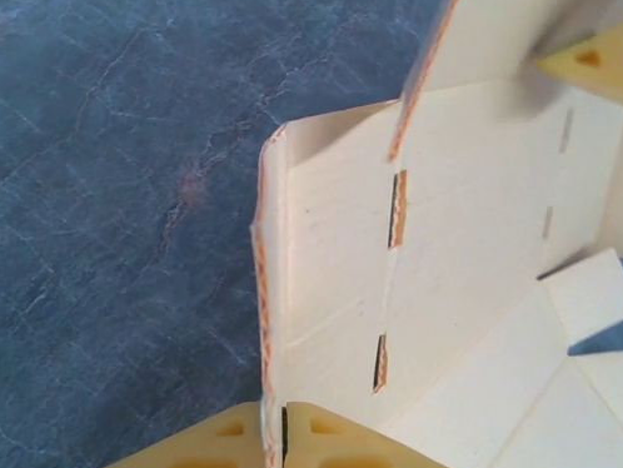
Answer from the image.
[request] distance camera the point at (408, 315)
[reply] 143mm
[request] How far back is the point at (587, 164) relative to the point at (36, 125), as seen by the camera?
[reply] 54mm
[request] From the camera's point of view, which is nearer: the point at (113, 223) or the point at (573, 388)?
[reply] the point at (113, 223)
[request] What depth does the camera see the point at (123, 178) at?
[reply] 184mm
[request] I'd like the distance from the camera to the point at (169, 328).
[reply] 166mm
